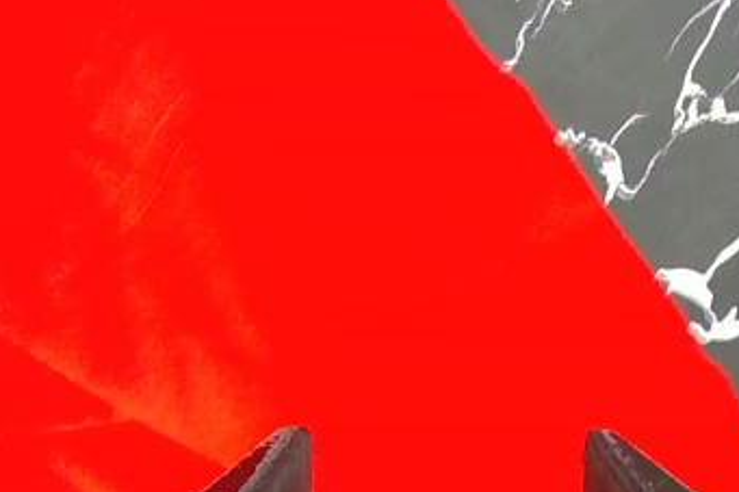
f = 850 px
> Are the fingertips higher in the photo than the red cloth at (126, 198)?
No.
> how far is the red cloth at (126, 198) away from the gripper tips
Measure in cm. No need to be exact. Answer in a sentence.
The red cloth at (126, 198) lies roughly 10 cm from the fingertips.
